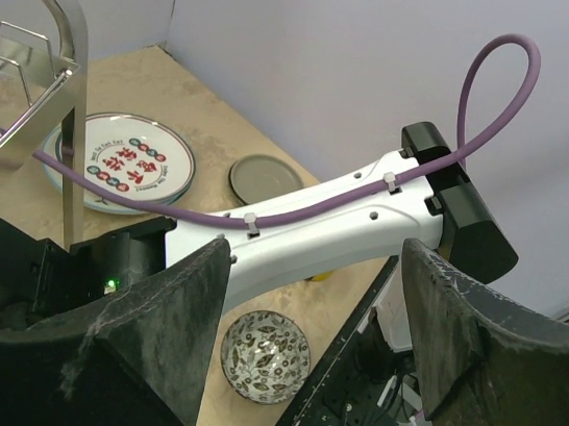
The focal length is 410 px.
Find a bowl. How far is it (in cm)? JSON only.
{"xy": [265, 352], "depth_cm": 55.5}
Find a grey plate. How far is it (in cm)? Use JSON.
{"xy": [261, 178], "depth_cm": 76.8}
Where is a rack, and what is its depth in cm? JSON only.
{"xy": [58, 74], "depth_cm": 26.3}
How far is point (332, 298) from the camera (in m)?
0.680
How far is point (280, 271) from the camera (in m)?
0.266
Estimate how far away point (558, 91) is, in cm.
60.5
